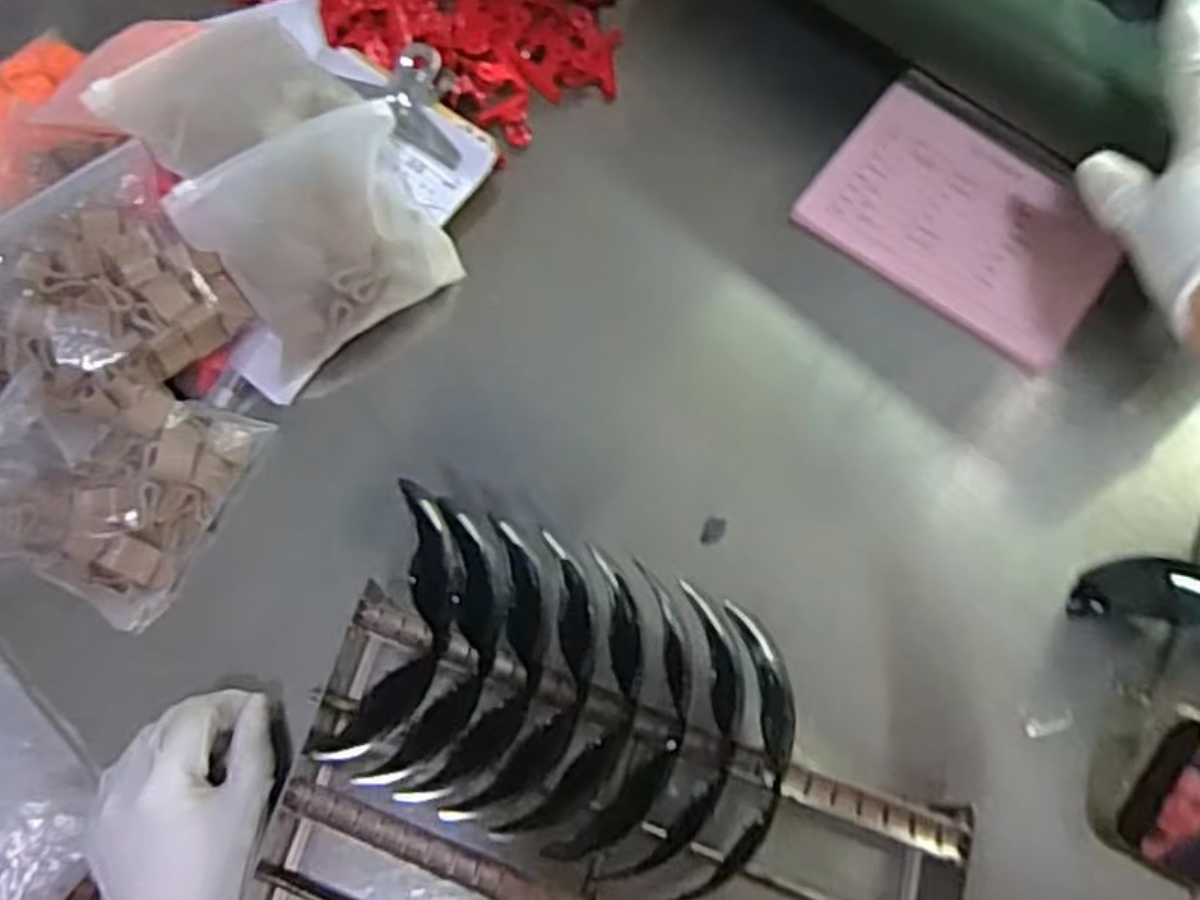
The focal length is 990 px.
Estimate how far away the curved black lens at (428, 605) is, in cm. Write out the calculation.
Edge pixels: (430, 492), (338, 765)
Real span ≈ 14.0 cm
Span in pixels = √((430 − 338)² + (765 − 492)²) = 288 px
Distance = focal length × real span ÷ span in pixels = 990 × 14.0 ÷ 288 = 48.1 cm
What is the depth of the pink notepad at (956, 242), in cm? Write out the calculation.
Edge pixels: (838, 146), (1091, 307)
Real span ≈ 19.0 cm
Span in pixels = √((1091 − 838)² + (307 − 146)²) = 300 px
Distance = focal length × real span ÷ span in pixels = 990 × 19.0 ÷ 300 = 62.7 cm
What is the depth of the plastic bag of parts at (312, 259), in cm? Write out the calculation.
Edge pixels: (190, 244), (391, 112)
Real span ≈ 14.7 cm
Span in pixels = √((391 − 190)² + (244 − 112)²) = 240 px
Distance = focal length × real span ÷ span in pixels = 990 × 14.7 ÷ 240 = 60.6 cm
